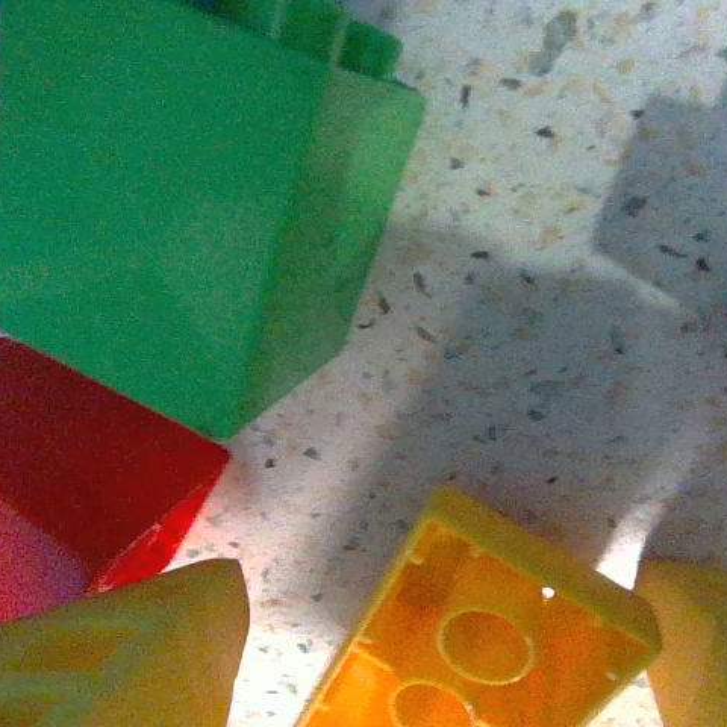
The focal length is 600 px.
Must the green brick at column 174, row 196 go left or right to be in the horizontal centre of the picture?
right
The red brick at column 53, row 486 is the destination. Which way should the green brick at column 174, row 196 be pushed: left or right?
left
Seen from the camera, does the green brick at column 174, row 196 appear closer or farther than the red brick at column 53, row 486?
closer
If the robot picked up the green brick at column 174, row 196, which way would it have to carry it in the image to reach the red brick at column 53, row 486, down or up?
down
